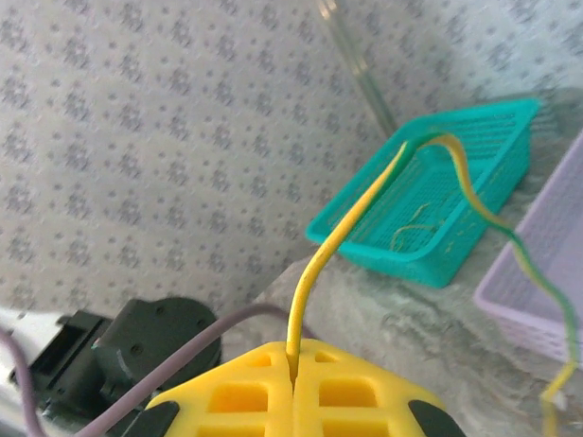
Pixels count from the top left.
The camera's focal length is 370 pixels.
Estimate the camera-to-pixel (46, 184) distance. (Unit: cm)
63.0 cm
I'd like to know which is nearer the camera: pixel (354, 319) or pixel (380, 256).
Pixel (380, 256)
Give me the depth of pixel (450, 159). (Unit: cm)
72.6 cm
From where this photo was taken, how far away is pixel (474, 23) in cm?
59.3 cm
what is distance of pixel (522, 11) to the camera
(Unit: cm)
53.0 cm
